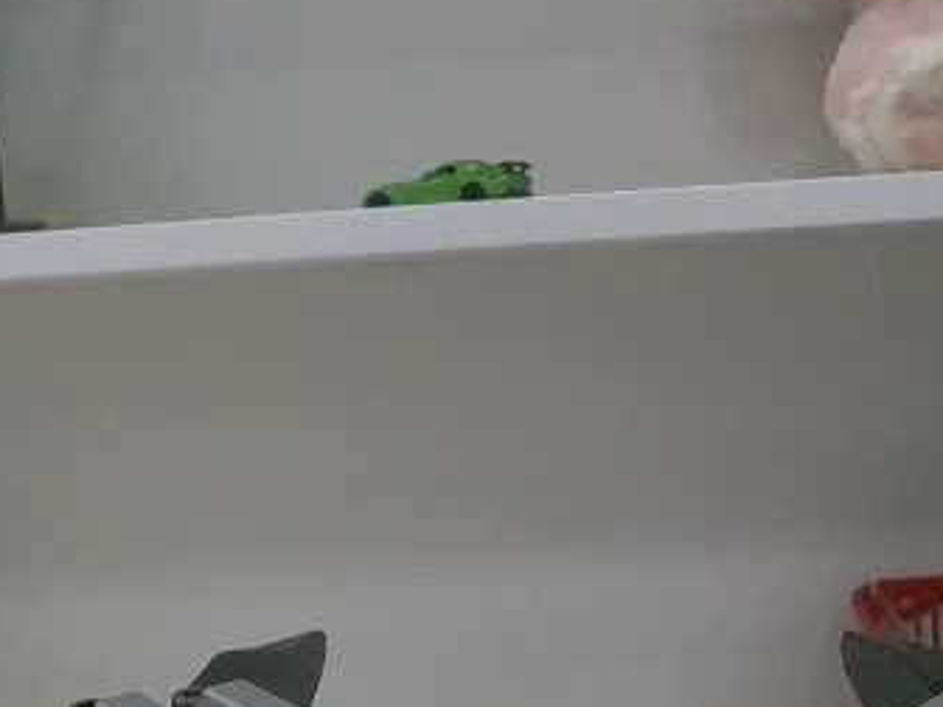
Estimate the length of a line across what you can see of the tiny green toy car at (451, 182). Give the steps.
Real span ≈ 7.6 cm
Opposite edges: (376, 188), (533, 177)
Span in pixels = √((533 - 376)² + (188 - 177)²) = 157 px
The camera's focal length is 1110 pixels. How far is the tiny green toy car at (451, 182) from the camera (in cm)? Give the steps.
Depth = focal length · real span / span in pixels = 1110 · 7.6 / 157 = 53.7 cm
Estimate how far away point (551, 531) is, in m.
0.69
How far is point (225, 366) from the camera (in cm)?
67.9
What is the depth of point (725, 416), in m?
0.67
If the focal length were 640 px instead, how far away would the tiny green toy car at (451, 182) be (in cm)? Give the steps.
Depth = focal length · real span / span in pixels = 640 · 7.6 / 157 = 31.0 cm
